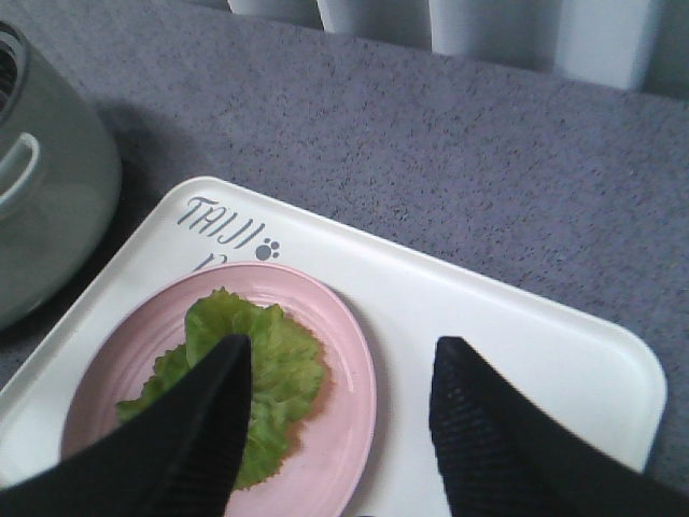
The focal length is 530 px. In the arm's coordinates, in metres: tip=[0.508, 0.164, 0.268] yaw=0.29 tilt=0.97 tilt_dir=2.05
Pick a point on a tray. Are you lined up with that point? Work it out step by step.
Tray: pixel (582, 366)
Spot straight below the gripper: (438, 501)
Error right in the picture ≈ 0.087 m
Error up in the picture ≈ 0.067 m
Picture right, in the arm's axes = (cos(yaw), sin(yaw)) = (cos(0.29), sin(0.29)) = (0.958, 0.286)
Picture up, in the arm's axes = (-sin(yaw), cos(yaw)) = (-0.286, 0.958)
Move = error right × picture right + error up × picture up = 0.087 × (0.958, 0.286) + 0.067 × (-0.286, 0.958) = (0.064, 0.089) m
Goal = tip + move = (0.508, 0.164) + (0.064, 0.089) = (0.572, 0.253) m
Length of the move = √(0.064² + 0.089²) = 0.110 m
Lined up (within 0.02 m)? 0.110 ≥ 0.02, so no
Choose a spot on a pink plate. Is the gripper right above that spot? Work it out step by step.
Pink plate: pixel (314, 484)
Spot straight below the gripper: (438, 501)
Error right in the picture ≈ -0.068 m
Error up in the picture ≈ 0.010 m
Picture right, in the arm's axes = (cos(yaw), sin(yaw)) = (cos(0.29), sin(0.29)) = (0.958, 0.286)
Picture up, in the arm's axes = (-sin(yaw), cos(yaw)) = (-0.286, 0.958)
Move = error right × picture right + error up × picture up = -0.068 × (0.958, 0.286) + 0.010 × (-0.286, 0.958) = (-0.068, -0.010) m
Goal = tip + move = (0.508, 0.164) + (-0.068, -0.010) = (0.440, 0.154) m
Length of the move = √((-0.068)² + (-0.010)²) = 0.069 m
Lined up (within 0.02 m)? 0.069 ≥ 0.02, so no
